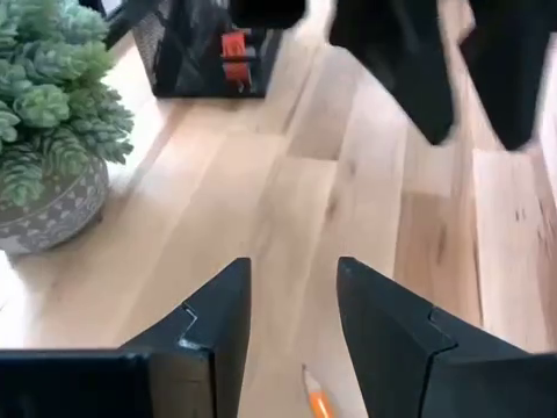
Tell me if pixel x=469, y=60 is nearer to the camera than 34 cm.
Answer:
yep
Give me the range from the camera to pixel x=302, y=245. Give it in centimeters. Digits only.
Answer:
22.3
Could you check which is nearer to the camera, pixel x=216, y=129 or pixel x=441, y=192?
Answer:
pixel x=441, y=192
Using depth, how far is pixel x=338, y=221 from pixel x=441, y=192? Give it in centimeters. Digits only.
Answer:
7.0
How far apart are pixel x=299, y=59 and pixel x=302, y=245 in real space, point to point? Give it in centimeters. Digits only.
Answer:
21.6
